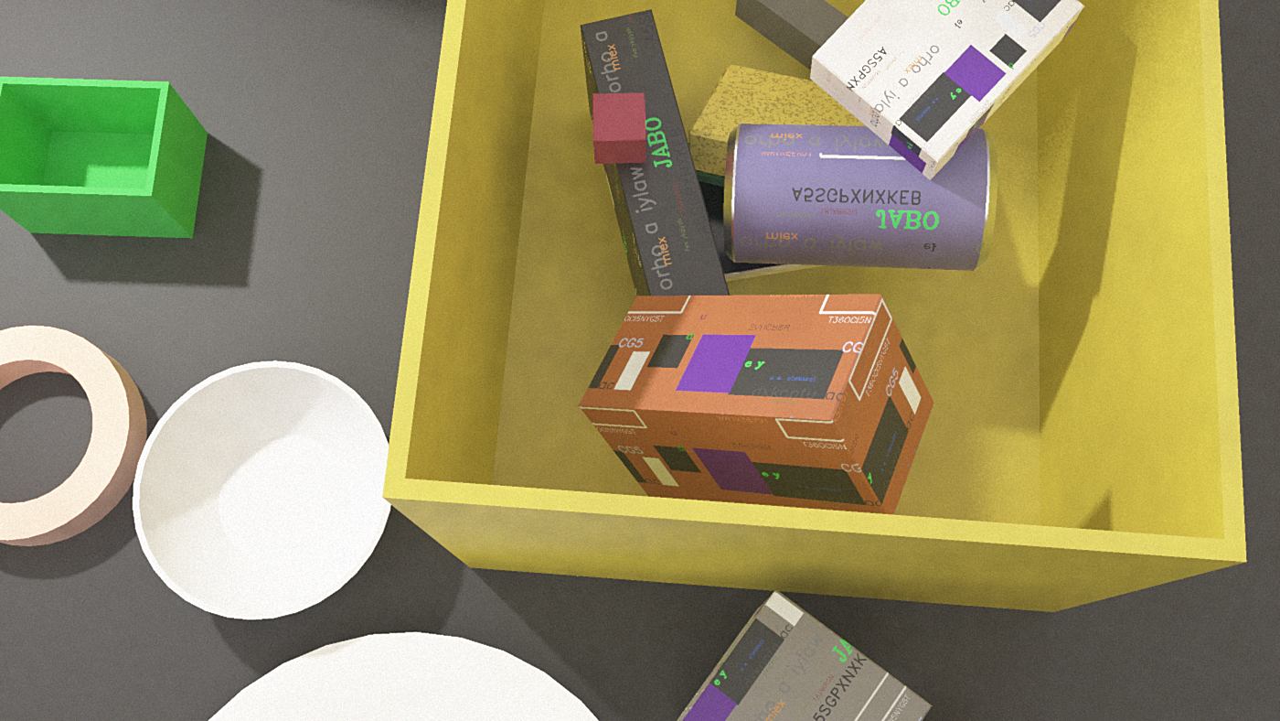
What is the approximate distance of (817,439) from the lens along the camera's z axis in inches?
18.99

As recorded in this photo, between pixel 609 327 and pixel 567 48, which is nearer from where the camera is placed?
pixel 609 327

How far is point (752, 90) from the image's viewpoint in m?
0.683

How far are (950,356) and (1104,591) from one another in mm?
172

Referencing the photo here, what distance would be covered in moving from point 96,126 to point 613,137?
32.1 cm

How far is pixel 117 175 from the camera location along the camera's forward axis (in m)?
0.717

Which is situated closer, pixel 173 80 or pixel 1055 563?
pixel 1055 563

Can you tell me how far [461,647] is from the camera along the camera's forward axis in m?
0.629

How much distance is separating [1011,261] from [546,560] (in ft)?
1.001

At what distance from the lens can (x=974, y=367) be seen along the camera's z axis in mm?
681

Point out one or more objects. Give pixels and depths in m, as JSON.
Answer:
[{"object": "bowl", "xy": [261, 489], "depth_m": 0.667}]

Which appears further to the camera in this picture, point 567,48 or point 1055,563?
point 567,48

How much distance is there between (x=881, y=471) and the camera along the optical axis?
19.79 inches

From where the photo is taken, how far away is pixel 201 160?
71.9 centimetres

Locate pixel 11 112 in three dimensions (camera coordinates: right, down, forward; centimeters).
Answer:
(-33.6, -13.3, 68.0)

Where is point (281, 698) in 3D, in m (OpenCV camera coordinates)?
(-0.177, 0.166, 0.626)

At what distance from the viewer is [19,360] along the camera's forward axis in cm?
66.8

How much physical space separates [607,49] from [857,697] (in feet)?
1.079
